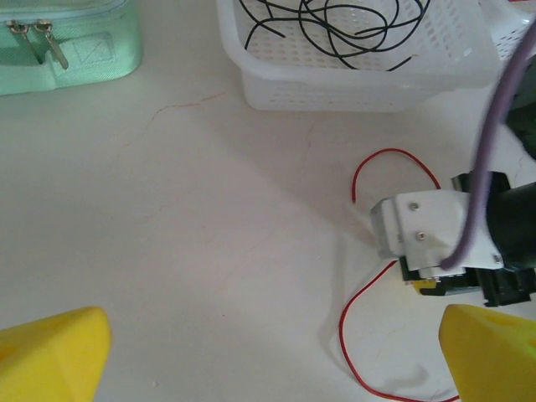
1. Lining up with the mint-green fabric zip case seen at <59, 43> — what's the left/right and up/down move for the gripper in inches? Roughly is fine. Answer in a sentence.
Move the gripper 7 inches to the left and 3 inches up.
2. what move, relative to the hand itself, reaches the basket seen at <287, 75>
Measure in inches. Roughly is fine. Answer in a sentence.
Shift 0 inches to the right, 2 inches up and 8 inches forward.
3. tcp to the mint-green fabric zip case along the approach axis, how far
Measure in inches. Roughly is fine. Tell me briefly.
About 9 inches.
